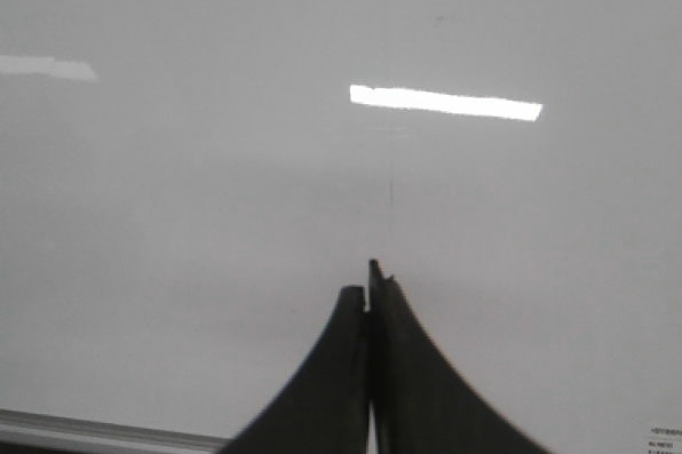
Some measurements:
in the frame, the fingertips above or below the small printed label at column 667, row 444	above
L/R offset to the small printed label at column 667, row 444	166 millimetres right
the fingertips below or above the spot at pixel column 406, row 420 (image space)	above
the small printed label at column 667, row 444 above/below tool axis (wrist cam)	182 millimetres down
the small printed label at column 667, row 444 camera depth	316 millimetres
